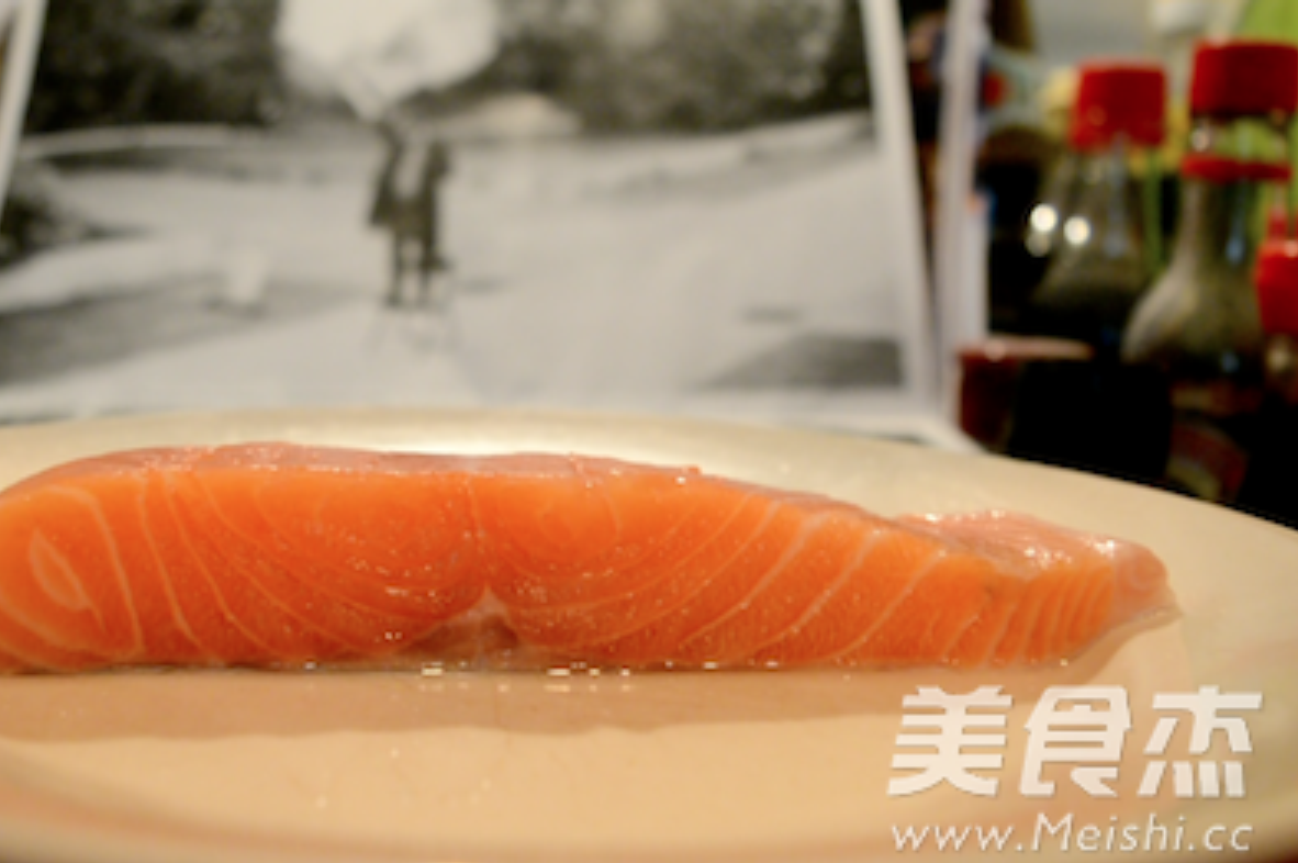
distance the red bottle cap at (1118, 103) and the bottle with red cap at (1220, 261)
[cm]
6 centimetres
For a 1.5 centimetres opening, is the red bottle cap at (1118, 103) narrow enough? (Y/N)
N
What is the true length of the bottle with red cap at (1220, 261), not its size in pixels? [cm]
11 centimetres
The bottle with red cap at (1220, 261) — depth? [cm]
37 centimetres
